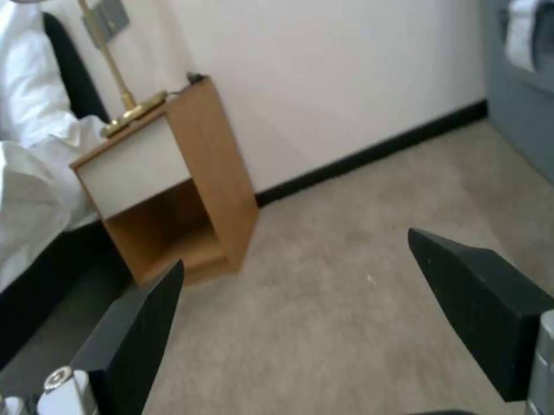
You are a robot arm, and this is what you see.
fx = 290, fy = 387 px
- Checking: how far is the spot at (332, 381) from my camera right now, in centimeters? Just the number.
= 49.9
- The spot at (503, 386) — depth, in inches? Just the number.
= 3.1
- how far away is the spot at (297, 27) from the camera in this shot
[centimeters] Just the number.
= 89.4
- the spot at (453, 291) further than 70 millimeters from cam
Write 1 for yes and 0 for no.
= 1
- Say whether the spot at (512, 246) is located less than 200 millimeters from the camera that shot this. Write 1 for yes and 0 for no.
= 0
